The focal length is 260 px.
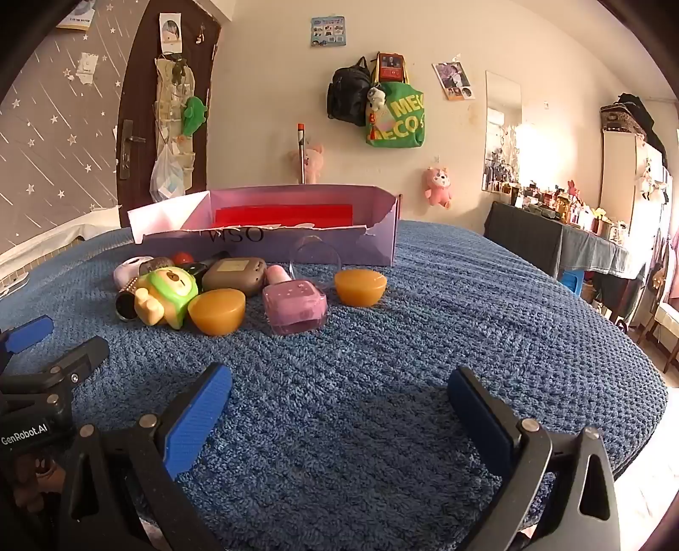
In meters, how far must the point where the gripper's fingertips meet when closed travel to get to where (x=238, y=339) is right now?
0.061

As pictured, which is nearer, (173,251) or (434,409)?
(434,409)

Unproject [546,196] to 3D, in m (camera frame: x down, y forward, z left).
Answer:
(-0.639, 1.211, -1.343)

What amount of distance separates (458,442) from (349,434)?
0.141 ft

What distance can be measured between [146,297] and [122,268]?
0.349 ft

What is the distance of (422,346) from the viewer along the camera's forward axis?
138mm

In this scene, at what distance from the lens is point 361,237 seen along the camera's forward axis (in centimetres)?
23.4

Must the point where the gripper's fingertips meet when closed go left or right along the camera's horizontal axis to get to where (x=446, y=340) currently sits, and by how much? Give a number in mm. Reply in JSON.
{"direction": "right", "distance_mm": 61}

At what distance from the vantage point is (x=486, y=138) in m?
1.235

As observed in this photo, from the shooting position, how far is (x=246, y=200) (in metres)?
0.429

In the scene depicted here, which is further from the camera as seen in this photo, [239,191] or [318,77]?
[318,77]

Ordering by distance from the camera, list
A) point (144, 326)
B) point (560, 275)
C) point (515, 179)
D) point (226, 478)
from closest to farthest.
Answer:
1. point (226, 478)
2. point (144, 326)
3. point (560, 275)
4. point (515, 179)

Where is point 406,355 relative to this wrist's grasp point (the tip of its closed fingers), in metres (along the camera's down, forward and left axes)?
(-0.004, 0.002, -0.033)

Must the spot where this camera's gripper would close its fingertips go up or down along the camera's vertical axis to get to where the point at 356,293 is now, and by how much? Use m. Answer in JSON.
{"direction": "up", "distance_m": 0.037}

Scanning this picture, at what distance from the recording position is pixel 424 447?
8.1 cm

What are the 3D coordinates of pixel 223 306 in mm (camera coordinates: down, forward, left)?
(7, 141, 68)

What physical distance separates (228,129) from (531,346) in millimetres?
1719

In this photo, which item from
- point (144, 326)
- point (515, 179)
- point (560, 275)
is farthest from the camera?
point (515, 179)

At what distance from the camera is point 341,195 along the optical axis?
0.422 m

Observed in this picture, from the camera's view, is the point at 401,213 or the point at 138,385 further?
the point at 401,213

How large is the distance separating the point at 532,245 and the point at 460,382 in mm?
1321

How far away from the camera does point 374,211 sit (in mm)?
410

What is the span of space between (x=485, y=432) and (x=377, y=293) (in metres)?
0.119

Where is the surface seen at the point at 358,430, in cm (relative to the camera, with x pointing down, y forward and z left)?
(5.2, 8.9, -0.7)

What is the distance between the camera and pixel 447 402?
3.95 inches

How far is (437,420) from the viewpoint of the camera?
0.302ft

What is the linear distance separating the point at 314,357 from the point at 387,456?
0.064 m
